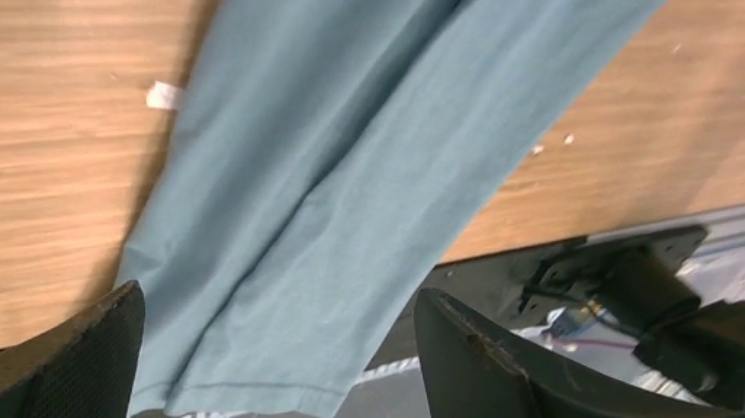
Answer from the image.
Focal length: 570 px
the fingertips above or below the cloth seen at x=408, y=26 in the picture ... below
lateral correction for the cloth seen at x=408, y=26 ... right
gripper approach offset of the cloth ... 15.3 cm
